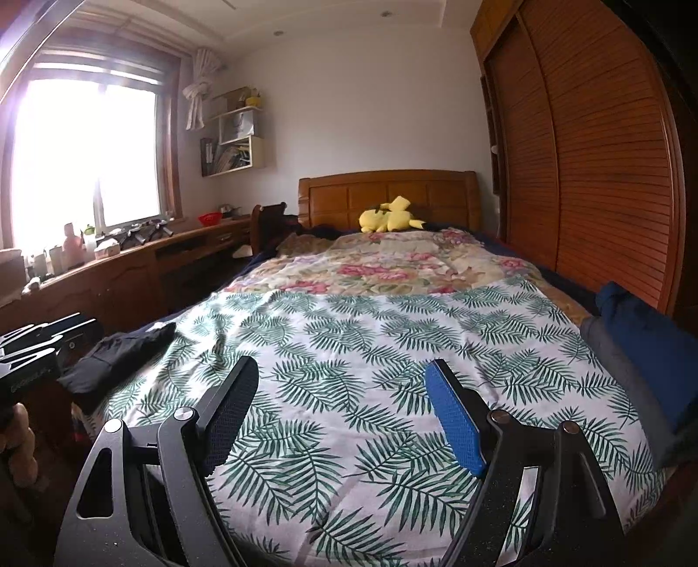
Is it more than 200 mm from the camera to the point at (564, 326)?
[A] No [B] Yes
B
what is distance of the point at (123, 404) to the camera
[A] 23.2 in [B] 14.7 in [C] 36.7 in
B
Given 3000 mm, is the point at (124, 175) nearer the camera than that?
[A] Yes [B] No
A
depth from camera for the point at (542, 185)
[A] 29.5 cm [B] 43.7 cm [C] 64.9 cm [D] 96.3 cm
D
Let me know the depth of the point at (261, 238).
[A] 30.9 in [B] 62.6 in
B
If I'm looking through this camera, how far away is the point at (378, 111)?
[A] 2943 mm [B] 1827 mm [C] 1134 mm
B
